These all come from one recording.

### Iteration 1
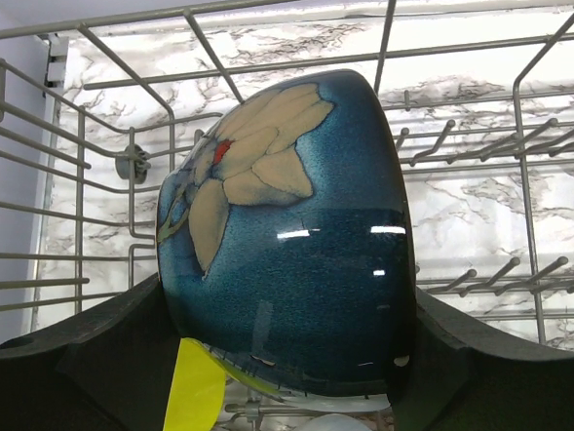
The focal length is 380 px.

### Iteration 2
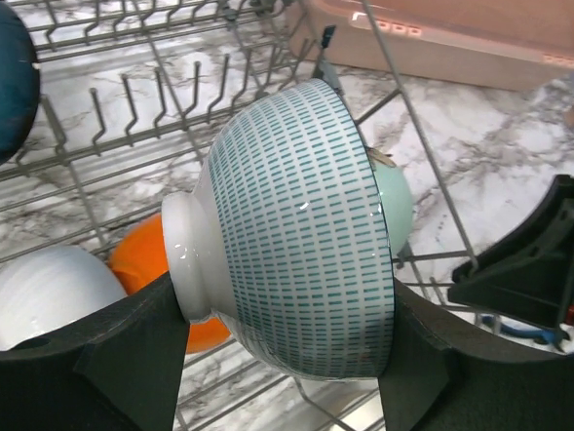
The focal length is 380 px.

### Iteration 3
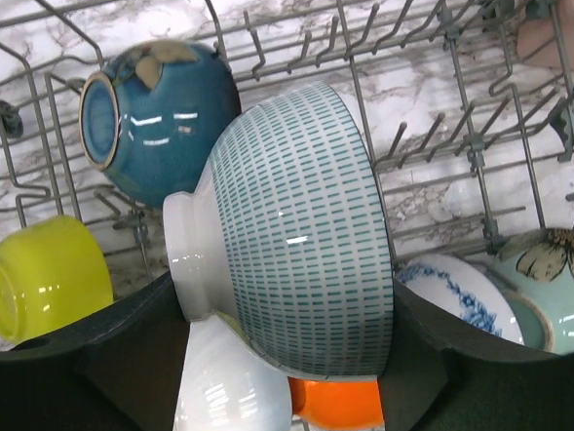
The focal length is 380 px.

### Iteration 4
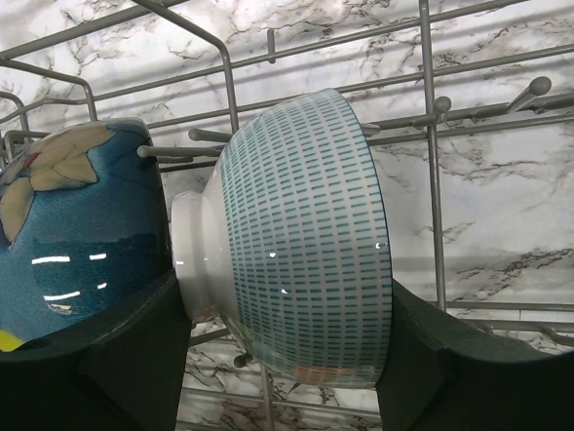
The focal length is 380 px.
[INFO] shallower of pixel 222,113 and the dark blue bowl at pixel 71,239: the dark blue bowl at pixel 71,239
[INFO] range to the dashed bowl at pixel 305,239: 104 millimeters
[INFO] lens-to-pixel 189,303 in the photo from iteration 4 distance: 102 millimeters
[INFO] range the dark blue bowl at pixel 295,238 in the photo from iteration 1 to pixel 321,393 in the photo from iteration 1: 43 millimeters
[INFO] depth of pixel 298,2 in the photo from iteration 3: 381 millimeters
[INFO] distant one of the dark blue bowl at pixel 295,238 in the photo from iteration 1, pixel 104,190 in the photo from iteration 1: pixel 104,190 in the photo from iteration 1
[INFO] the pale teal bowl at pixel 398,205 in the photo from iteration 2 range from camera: 322 millimeters
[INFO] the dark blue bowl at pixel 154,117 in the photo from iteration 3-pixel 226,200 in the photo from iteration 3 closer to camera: pixel 226,200 in the photo from iteration 3
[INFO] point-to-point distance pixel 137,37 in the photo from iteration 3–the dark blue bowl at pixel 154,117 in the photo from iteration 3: 216 millimeters
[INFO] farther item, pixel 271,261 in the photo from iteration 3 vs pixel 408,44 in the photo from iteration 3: pixel 408,44 in the photo from iteration 3
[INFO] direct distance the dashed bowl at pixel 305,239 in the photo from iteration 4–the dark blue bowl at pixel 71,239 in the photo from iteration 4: 88 millimeters
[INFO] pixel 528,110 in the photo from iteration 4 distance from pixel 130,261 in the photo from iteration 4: 210 millimeters
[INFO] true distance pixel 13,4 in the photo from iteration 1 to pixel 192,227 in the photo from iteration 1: 427 millimeters
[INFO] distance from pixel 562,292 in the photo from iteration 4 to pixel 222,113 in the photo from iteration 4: 236 millimeters
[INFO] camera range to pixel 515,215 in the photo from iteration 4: 208 millimeters
